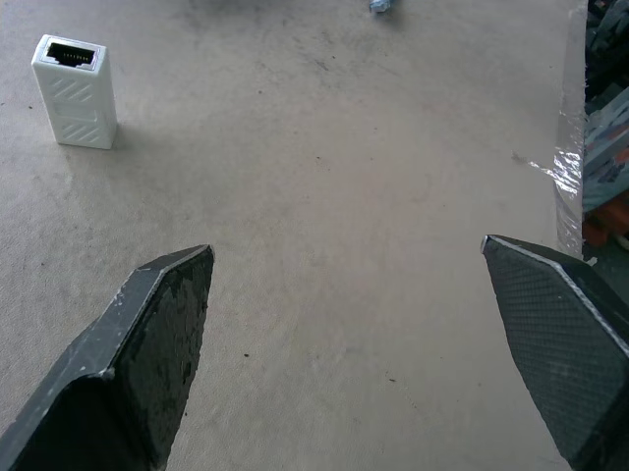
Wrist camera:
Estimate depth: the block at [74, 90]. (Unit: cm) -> 13.9 cm
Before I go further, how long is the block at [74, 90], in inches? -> 1.6 in
